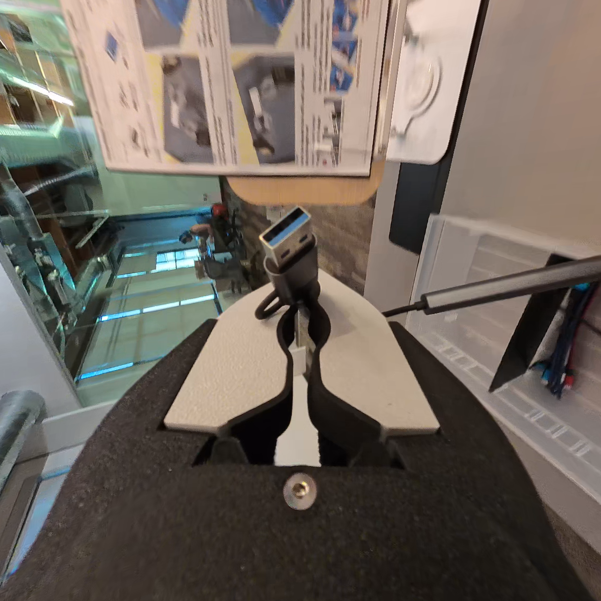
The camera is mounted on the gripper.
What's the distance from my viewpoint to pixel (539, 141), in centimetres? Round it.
33 centimetres

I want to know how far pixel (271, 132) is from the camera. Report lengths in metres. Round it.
0.39 metres

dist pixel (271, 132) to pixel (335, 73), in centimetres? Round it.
11 centimetres

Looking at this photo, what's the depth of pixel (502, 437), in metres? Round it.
0.06 metres

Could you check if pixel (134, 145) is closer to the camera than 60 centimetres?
yep

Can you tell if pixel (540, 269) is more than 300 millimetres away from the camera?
nope

